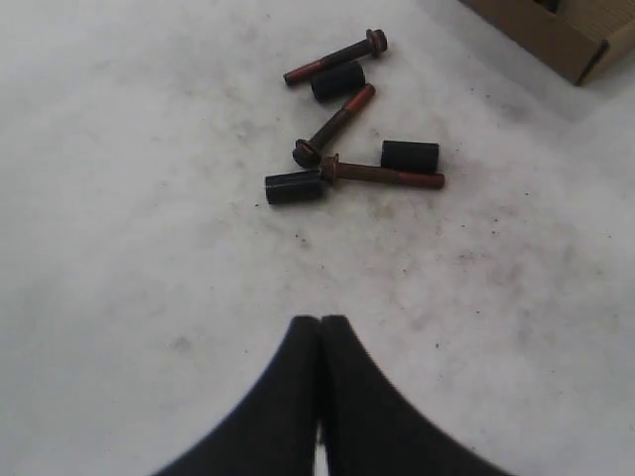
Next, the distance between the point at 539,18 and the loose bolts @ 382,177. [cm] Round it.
Approximately 14 centimeters

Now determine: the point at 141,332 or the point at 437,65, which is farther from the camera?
The point at 437,65

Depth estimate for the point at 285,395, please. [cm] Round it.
Approximately 8 centimeters

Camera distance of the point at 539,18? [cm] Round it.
Approximately 31 centimeters

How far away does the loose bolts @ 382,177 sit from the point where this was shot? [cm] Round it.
Approximately 30 centimeters

